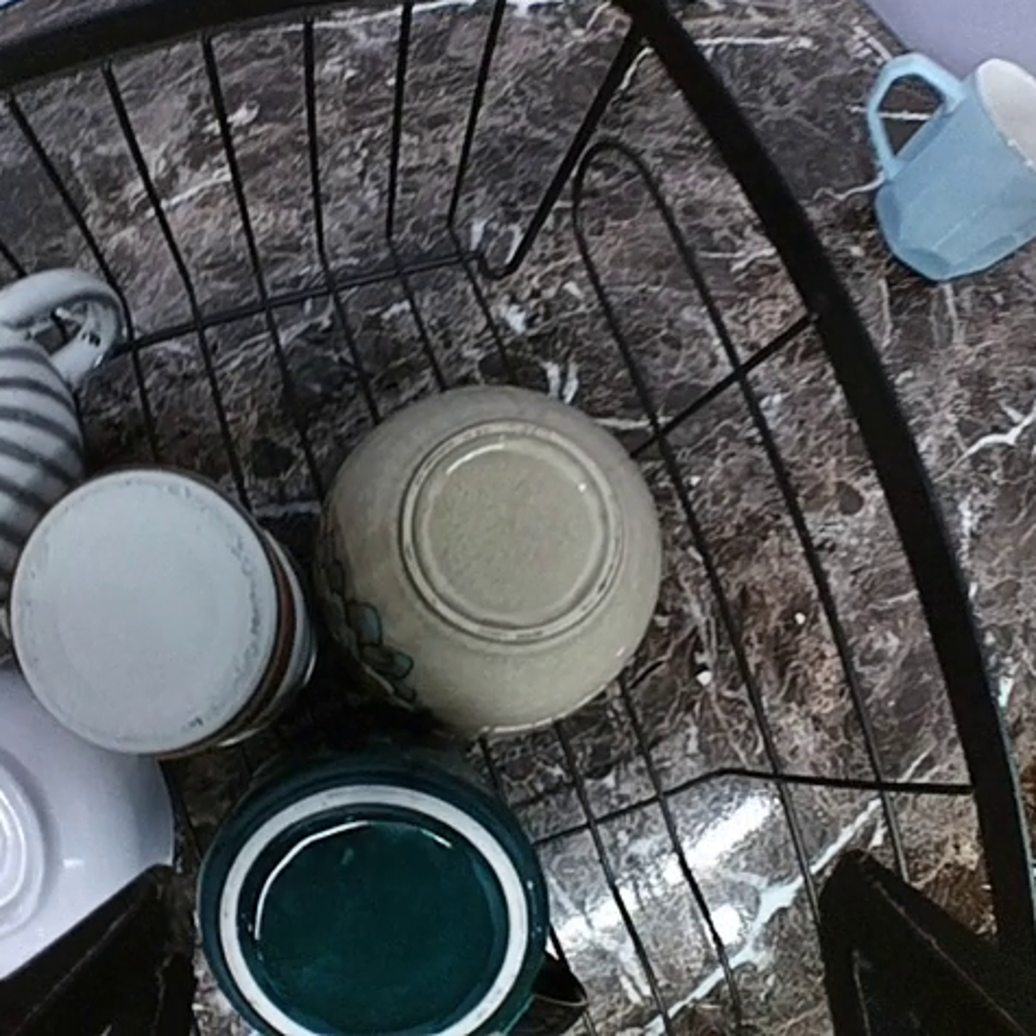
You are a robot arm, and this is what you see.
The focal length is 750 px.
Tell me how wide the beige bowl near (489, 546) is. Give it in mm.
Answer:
It's about 96 millimetres across.
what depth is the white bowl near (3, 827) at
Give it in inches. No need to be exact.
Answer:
Depth: 6 inches.
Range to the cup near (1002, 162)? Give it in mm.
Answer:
Approximately 251 millimetres.
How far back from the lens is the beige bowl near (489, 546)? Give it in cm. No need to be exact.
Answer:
Somewhere near 19 centimetres.
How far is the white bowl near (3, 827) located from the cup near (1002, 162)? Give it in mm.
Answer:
About 439 millimetres.
